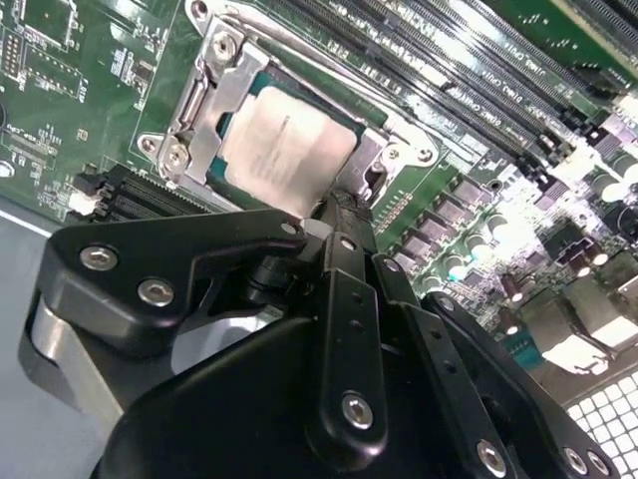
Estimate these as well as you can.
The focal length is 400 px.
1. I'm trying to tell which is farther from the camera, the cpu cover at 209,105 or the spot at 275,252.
The cpu cover at 209,105
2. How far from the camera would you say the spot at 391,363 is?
8.8 cm
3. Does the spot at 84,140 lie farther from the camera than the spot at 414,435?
Yes
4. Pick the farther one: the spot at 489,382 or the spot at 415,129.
The spot at 415,129
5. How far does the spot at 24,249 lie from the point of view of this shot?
17.0 cm
